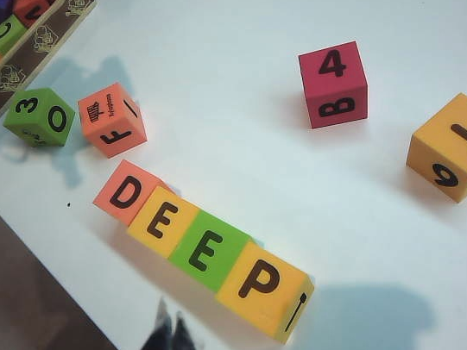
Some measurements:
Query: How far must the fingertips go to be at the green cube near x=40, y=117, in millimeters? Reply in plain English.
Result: About 410 mm straight-line.
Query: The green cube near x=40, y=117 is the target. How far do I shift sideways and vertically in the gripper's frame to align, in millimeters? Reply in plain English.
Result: You'd move 190 mm left and 99 mm down.
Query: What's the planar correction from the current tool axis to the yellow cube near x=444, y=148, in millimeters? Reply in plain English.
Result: Shift 174 mm right and 51 mm down.
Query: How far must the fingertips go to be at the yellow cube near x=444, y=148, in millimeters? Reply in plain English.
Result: About 264 mm straight-line.
